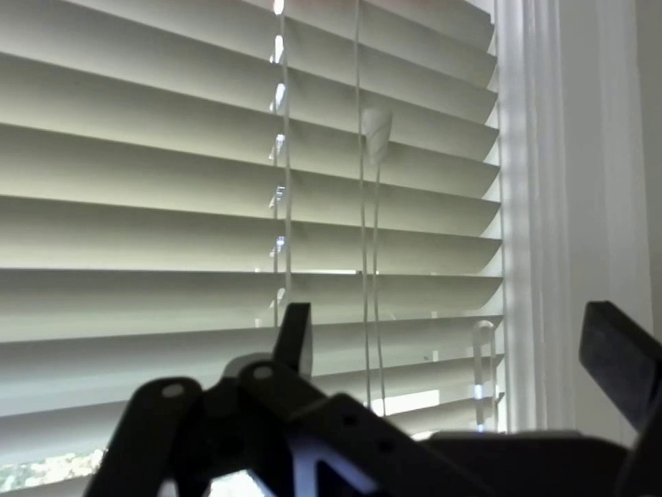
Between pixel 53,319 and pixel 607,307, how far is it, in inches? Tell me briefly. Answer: The distance separating pixel 607,307 and pixel 53,319 is roughly 7.0 inches.
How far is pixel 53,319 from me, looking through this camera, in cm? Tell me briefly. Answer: Along the camera's viewing axis, pixel 53,319 is 17.4 centimeters out.
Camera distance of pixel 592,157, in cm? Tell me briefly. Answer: Pixel 592,157 appears at a camera distance of 27.9 centimeters.
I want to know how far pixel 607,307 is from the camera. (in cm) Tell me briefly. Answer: Pixel 607,307 appears at a camera distance of 14.6 centimeters.
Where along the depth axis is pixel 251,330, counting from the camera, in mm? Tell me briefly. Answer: Pixel 251,330 has a depth from the camera of 212 millimeters.
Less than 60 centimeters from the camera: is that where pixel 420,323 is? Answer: Yes.
